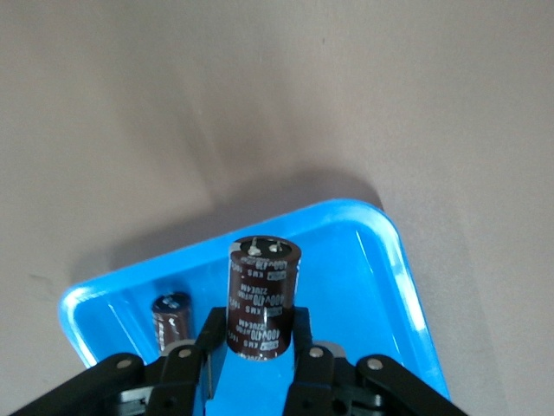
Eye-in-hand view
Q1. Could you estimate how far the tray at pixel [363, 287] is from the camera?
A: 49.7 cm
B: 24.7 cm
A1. B

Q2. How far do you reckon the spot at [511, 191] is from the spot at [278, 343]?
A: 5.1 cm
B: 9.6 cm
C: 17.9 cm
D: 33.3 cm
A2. C

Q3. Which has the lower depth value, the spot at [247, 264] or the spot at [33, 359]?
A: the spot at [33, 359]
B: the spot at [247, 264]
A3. B

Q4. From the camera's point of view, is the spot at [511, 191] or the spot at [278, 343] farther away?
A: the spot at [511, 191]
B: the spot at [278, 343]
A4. A

